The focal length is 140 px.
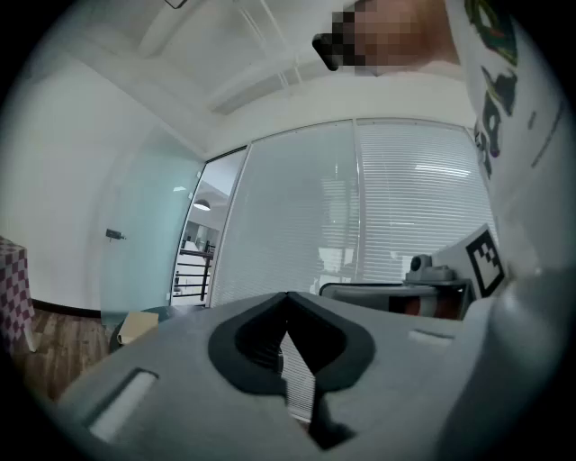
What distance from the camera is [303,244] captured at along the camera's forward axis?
2.849ft

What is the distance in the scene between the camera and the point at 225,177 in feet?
7.053

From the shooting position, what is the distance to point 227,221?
1.195 metres

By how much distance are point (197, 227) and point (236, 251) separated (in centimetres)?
287.0

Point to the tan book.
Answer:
(135, 326)

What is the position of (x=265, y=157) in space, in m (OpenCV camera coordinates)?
(-0.226, -0.704, 1.242)

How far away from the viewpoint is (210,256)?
232.9cm

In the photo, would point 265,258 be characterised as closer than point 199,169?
Yes

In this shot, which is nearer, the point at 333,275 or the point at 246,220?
the point at 333,275

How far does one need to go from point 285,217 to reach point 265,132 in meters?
1.094

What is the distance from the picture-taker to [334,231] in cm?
81.0

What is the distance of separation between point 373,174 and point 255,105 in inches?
87.31

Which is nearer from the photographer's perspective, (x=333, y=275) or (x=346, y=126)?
(x=333, y=275)

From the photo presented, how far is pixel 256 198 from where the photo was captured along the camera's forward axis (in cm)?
113.3

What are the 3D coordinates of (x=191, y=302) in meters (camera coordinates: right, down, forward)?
(-1.724, 1.323, 1.941)

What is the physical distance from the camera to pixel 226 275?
104.4 centimetres

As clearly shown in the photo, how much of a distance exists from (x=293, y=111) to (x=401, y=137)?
1180 millimetres

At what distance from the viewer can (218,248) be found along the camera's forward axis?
3.710ft
